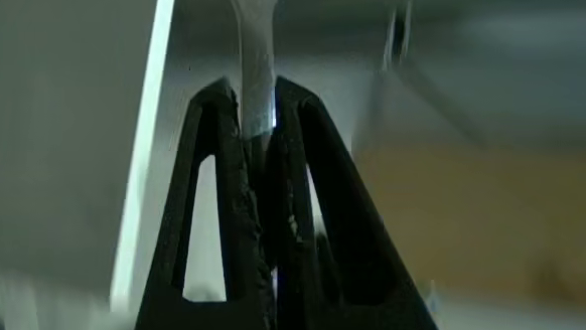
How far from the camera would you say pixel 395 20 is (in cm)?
76.1

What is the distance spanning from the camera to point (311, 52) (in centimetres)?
82.3

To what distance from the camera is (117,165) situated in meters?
0.412

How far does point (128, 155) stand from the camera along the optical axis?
410 mm

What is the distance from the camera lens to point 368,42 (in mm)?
780
